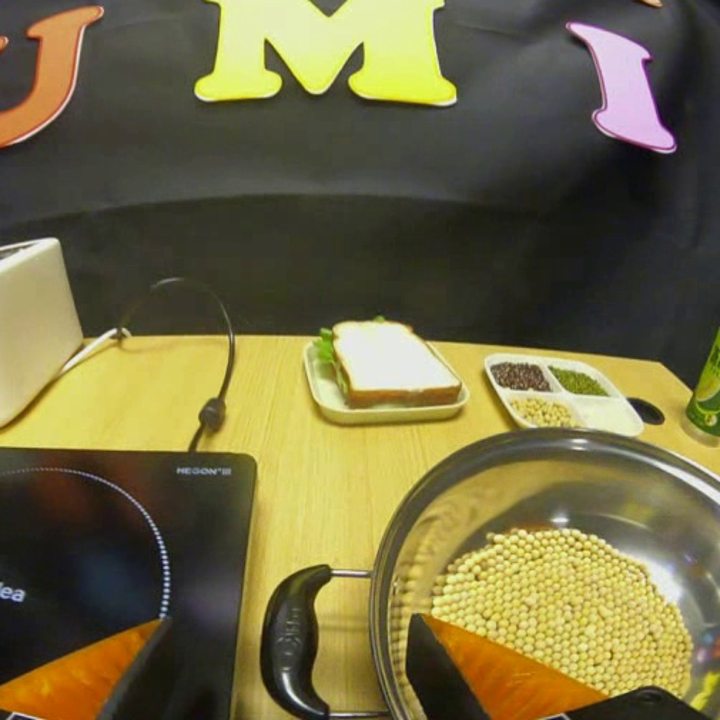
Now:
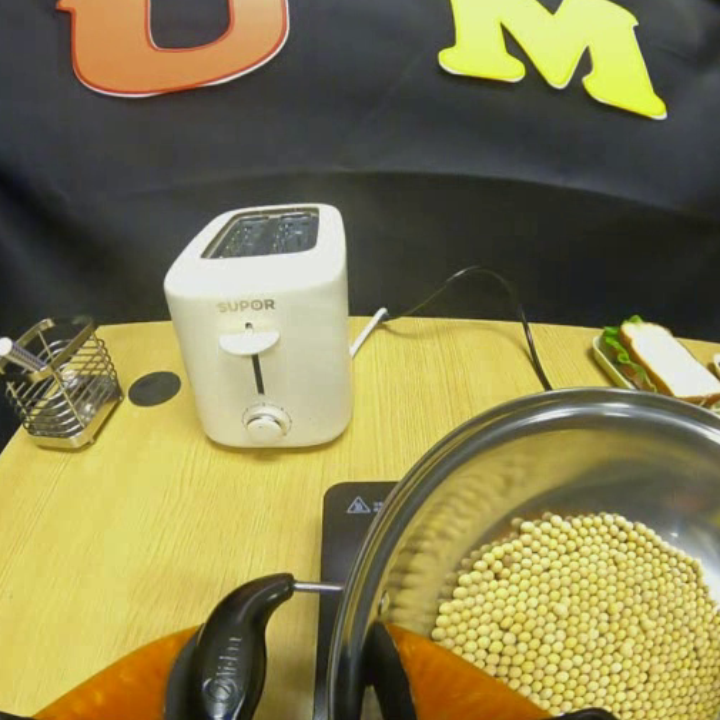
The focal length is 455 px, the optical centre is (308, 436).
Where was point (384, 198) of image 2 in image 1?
[144, 227]
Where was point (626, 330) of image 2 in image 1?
[340, 329]
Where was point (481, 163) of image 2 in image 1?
[230, 183]
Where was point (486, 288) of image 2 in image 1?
[246, 305]
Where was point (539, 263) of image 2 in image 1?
[300, 276]
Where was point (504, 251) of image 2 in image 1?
[259, 267]
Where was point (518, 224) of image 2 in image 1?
[271, 238]
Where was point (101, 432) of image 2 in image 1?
out of view
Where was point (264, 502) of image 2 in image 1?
out of view
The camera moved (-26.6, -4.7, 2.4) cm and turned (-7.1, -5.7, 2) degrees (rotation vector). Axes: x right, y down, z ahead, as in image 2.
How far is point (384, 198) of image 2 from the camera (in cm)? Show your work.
In image 1: (144, 227)
Lens distortion: too large to triangulate
Depth by eye ≈ 45.5 cm
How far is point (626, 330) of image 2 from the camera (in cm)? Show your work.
In image 1: (340, 329)
Lens distortion: too large to triangulate
Depth by eye ≈ 39.3 cm
